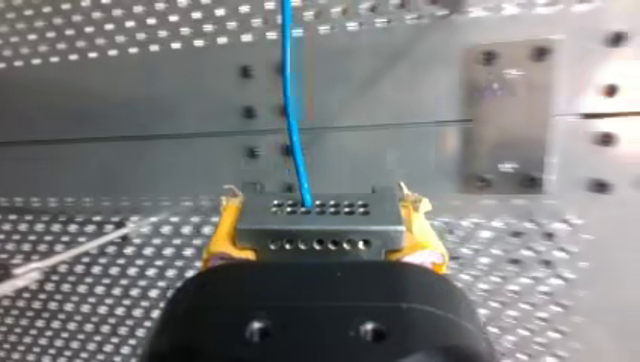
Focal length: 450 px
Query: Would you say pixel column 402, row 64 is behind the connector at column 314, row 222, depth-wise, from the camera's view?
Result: Yes
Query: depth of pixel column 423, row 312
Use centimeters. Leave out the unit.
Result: 7.6
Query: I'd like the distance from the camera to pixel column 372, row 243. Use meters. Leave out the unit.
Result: 0.116
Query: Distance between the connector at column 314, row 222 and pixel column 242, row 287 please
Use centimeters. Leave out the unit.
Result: 3.8
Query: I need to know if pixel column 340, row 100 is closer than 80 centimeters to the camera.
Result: Yes
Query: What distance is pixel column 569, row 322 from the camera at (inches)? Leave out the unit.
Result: 12.5
